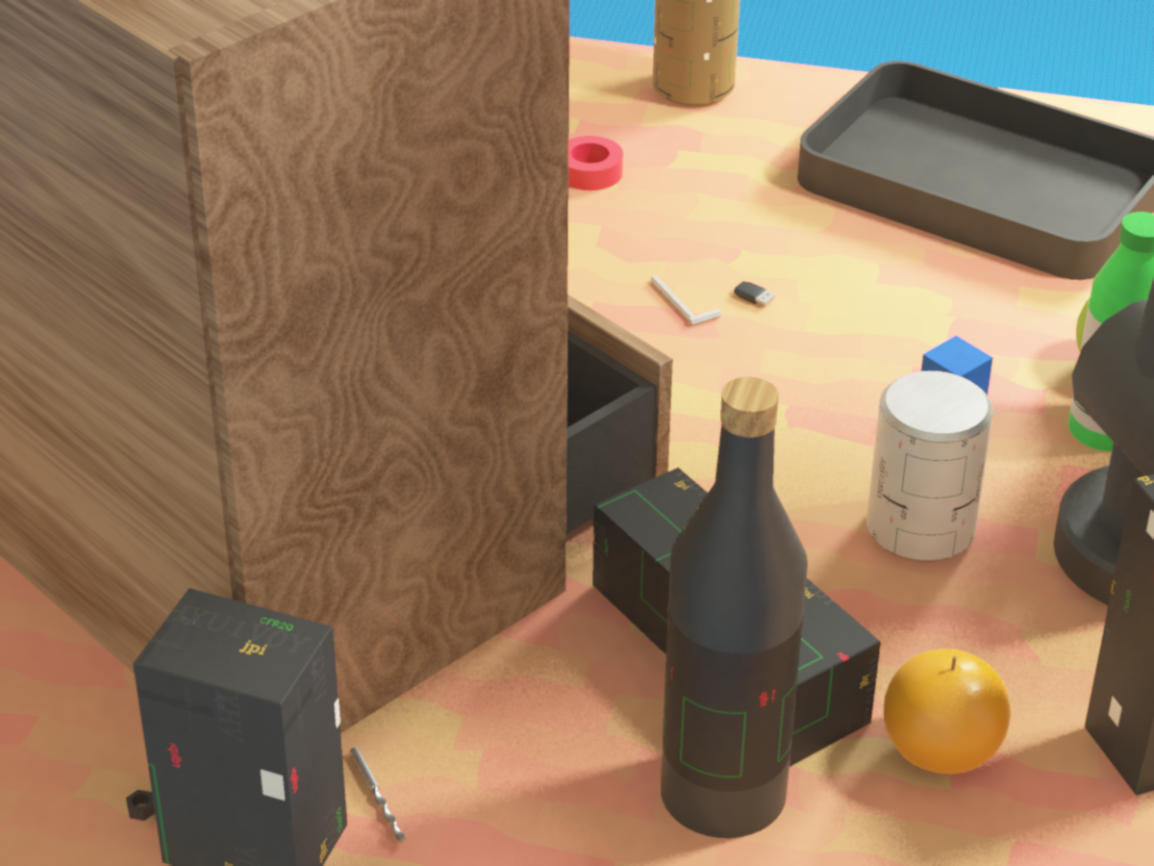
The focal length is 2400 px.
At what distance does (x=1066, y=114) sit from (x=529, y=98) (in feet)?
2.63

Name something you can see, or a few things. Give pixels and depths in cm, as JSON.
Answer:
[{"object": "plug", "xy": [753, 292], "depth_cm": 183.4}]

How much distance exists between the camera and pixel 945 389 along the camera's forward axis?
1573mm

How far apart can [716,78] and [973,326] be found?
0.37 metres

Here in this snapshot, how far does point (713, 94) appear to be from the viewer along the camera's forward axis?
6.742ft

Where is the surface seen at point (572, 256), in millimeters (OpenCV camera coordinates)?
(-3, -139, 1885)

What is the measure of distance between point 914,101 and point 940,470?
1.991 feet

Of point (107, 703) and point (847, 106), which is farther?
point (847, 106)

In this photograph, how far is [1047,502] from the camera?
1654mm

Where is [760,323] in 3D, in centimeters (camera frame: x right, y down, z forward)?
(13.9, -8.3, 181.6)

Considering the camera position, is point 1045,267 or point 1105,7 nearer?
point 1045,267

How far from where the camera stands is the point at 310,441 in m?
1.33

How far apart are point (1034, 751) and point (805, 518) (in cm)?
25.1

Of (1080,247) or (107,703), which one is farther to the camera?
(1080,247)

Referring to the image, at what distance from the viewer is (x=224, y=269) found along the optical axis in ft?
4.00

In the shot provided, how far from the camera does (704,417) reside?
5.662ft

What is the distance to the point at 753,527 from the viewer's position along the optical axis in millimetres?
1284

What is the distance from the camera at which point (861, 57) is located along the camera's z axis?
3.70m
